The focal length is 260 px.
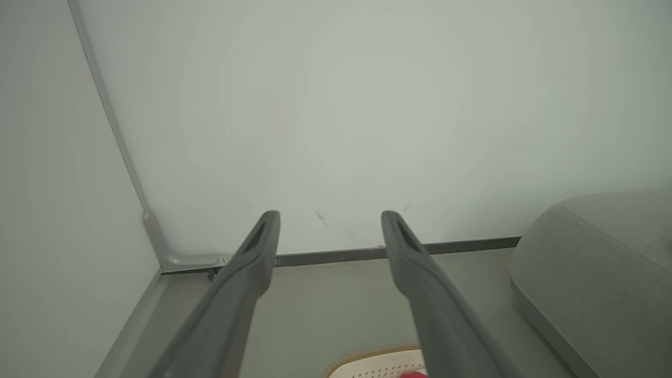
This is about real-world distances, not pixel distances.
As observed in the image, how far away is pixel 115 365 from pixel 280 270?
0.468 meters

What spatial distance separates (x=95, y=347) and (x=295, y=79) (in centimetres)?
72.7

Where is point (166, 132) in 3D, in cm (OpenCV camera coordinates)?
(-44.0, -17.7, 64.9)

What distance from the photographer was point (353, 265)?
34.53 inches

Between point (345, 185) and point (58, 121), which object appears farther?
point (345, 185)

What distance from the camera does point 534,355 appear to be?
596mm

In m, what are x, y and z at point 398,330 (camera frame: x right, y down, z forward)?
(0.166, 0.345, 0.665)

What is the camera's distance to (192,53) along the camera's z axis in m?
0.577

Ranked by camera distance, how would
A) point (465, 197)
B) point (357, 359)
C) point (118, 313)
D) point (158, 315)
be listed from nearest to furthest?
point (357, 359)
point (118, 313)
point (158, 315)
point (465, 197)

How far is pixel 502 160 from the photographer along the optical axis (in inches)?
30.17

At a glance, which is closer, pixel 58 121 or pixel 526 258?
pixel 58 121

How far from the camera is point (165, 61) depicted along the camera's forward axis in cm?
57.9

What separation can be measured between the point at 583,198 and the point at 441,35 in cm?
49.5

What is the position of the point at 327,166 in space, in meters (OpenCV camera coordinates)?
(-0.022, -0.096, 0.728)

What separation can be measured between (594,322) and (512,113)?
0.539 meters

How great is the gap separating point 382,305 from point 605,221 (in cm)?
53.9

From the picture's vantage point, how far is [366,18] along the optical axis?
1.876ft

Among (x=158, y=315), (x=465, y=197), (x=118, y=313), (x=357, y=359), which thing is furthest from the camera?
(x=465, y=197)

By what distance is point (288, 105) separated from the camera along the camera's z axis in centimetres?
64.6

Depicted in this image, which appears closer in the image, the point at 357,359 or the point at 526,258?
the point at 357,359

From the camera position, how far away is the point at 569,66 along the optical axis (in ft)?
2.111

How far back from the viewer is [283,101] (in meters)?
0.641

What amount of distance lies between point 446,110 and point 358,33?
303 millimetres
